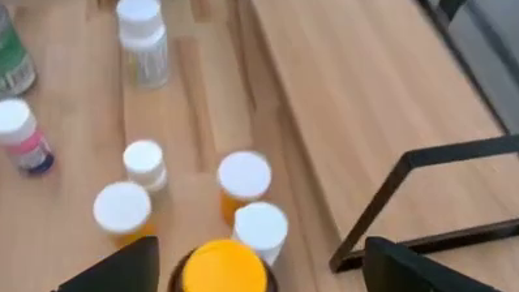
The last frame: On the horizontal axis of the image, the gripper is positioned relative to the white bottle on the right.
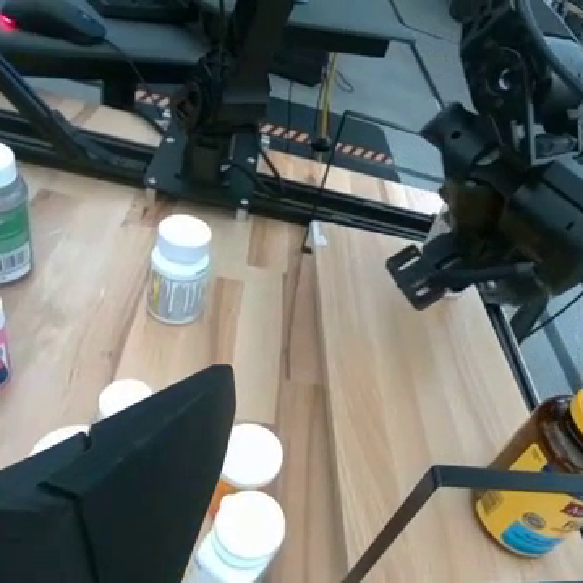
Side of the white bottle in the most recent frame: left.
